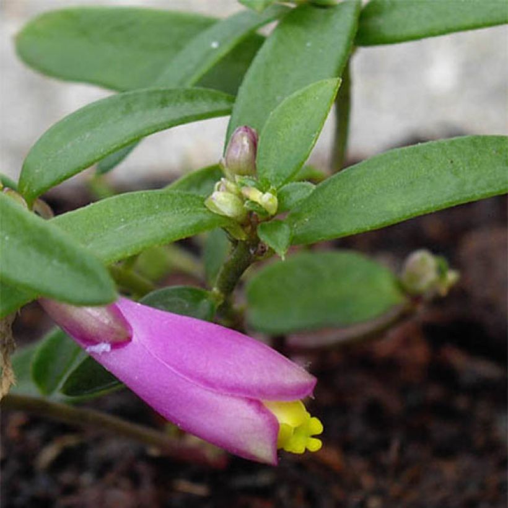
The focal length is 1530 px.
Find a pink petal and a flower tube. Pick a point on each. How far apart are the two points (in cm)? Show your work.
Pink petal: at (193, 402), depth ≈ 6.9 cm
Flower tube: at (201, 377), depth ≈ 6.9 cm
Difference in the image plane ≈ 0.1 cm
Depth difference = 6.9 - 6.9 = 0.0 cm
Total distance = √(difference in the image plane² + depth difference²) = √(0.1² + 0.0²) = 0.1 cm
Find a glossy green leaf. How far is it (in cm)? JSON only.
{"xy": [122, 46], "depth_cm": 9.5}
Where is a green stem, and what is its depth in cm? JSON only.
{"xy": [341, 122], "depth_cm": 9.4}
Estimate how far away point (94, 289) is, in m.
0.06
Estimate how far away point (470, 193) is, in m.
0.07
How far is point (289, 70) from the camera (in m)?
0.08
